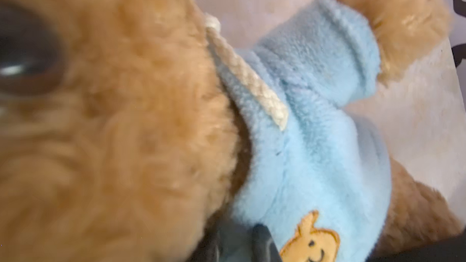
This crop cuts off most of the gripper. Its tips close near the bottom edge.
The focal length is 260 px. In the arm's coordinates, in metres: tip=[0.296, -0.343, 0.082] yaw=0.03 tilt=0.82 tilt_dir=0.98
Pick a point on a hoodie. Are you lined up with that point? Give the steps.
Hoodie: pixel (309, 156)
Going straight down, the gripper lands at: (230, 244)
Gap right in the image ≈ 0.026 m
Gap up in the image ≈ 0.029 m
Image right, in the arm's axes = (cos(yaw), sin(yaw)) = (cos(0.03), sin(0.03)) = (1.000, 0.030)
Image up, in the arm's axes = (-sin(yaw), cos(yaw)) = (-0.030, 1.000)
Move = gap right × image right + gap up × image up = 0.026 × (1.000, 0.030) + 0.029 × (-0.030, 1.000) = (0.025, 0.030) m
Target = tip + move = (0.296, -0.343) + (0.025, 0.030) = (0.321, -0.313) m
Distance to move = √(0.025² + 0.030²) = 0.039 m
Lined up (within 0.02 m)? 0.039 ≥ 0.02, so no
